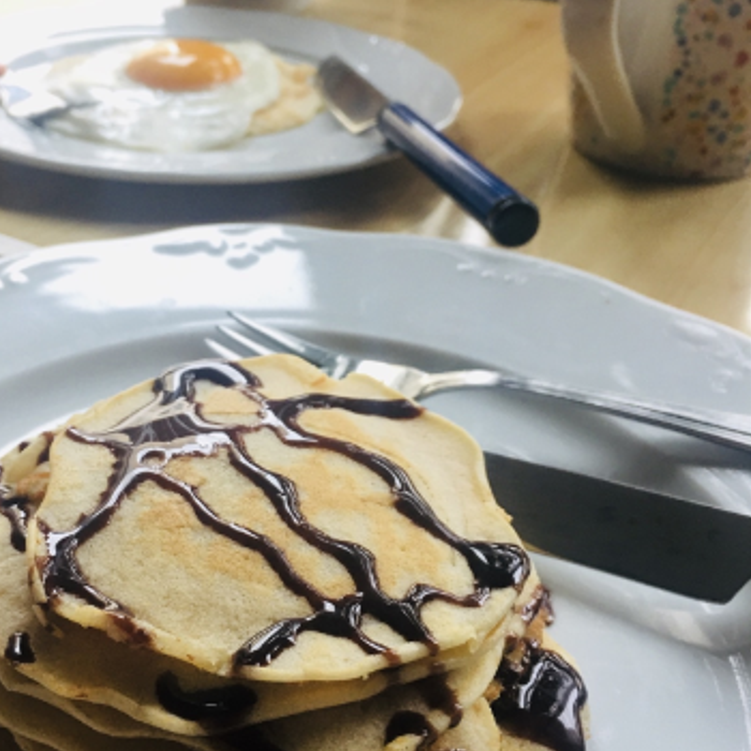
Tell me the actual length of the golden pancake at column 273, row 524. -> 0.117 m
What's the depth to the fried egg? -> 0.619 m
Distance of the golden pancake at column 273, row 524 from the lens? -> 0.343 m
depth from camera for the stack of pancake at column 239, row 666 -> 0.314 m
